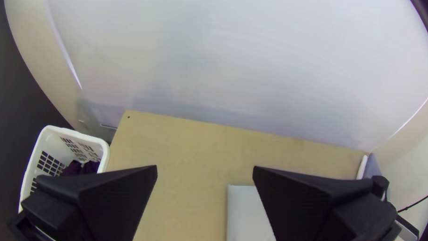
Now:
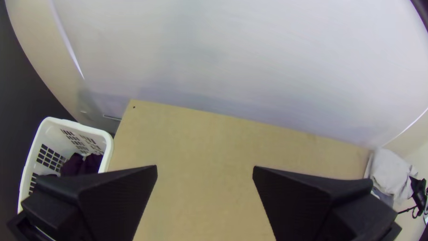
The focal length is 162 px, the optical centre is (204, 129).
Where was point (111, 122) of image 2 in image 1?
[107, 131]
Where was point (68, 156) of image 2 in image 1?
[67, 163]
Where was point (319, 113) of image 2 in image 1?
[308, 119]
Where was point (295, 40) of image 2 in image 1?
[279, 49]
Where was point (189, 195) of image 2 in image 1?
[180, 199]
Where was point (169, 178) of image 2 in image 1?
[162, 183]
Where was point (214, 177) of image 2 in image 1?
[204, 181]
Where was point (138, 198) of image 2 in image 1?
on the gripper
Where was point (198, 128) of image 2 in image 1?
[189, 136]
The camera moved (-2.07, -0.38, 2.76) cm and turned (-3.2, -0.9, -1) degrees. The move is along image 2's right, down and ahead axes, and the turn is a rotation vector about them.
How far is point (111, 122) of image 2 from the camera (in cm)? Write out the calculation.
Match in image 1: (107, 131)
Lens distortion: too large to triangulate
Depth ≈ 91.8 cm
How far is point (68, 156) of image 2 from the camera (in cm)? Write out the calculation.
Match in image 1: (67, 163)
Lens distortion: too large to triangulate
Depth ≈ 52.1 cm
